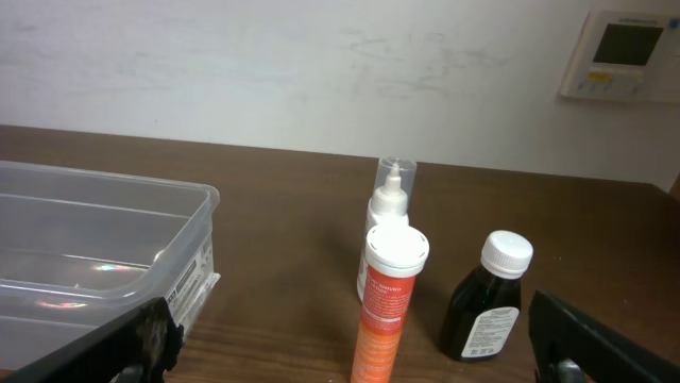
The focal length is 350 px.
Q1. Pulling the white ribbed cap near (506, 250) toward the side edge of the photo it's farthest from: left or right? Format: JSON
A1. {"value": "left"}

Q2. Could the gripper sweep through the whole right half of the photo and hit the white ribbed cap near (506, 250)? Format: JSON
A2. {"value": "yes"}

